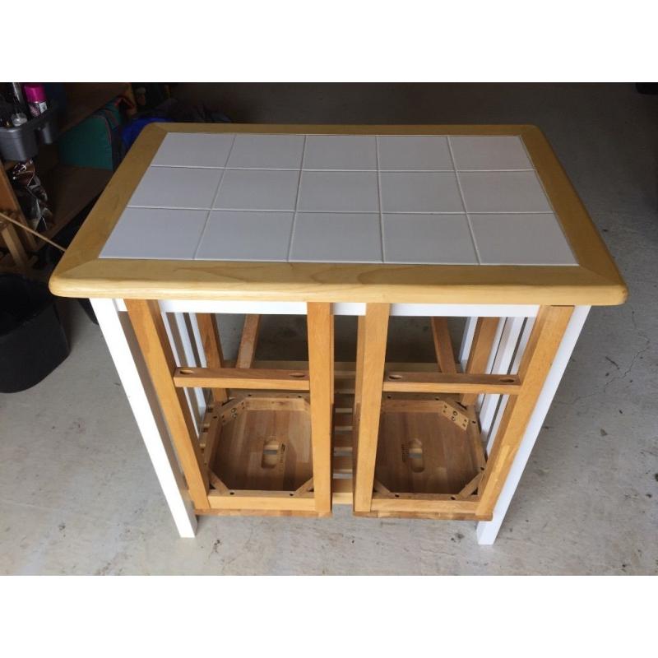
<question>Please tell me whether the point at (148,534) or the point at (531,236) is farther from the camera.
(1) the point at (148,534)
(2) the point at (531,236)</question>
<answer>1</answer>
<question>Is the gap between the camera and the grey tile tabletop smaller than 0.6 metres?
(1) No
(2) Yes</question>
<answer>1</answer>
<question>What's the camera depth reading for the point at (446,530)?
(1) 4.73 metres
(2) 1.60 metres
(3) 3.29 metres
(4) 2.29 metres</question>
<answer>2</answer>
